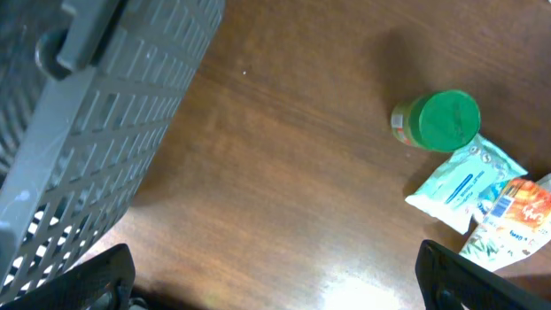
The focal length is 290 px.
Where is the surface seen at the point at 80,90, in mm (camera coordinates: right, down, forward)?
(-93, -31, 136)

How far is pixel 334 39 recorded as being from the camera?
14.64 inches

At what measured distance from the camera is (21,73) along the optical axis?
34.9 centimetres

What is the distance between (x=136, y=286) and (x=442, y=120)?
0.456 metres

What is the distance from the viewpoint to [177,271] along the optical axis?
0.416 m

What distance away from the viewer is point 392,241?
40.6 centimetres

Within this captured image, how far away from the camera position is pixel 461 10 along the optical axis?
14.38 inches

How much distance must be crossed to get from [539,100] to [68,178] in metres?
0.530

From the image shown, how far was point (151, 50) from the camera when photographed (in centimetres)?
19.4

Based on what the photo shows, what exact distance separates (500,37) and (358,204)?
0.936 ft

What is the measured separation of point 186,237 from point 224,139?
152mm

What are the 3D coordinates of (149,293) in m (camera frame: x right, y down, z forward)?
(-0.183, 0.201, 0.414)

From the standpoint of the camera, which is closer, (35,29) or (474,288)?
(474,288)

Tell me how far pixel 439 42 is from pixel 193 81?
0.326m

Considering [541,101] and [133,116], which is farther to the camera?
[541,101]

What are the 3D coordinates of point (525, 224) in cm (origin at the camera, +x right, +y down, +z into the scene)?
(30.5, 8.4, 34.3)

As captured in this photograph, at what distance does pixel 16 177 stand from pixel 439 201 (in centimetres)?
41.2

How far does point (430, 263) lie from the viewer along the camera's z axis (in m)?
0.087

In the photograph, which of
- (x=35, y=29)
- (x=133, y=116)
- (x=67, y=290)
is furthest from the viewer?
(x=35, y=29)

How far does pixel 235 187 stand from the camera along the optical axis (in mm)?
398

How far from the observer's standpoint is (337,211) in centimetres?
40.1

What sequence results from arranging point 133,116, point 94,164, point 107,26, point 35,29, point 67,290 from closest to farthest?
point 67,290
point 107,26
point 94,164
point 133,116
point 35,29

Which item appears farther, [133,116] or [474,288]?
[133,116]
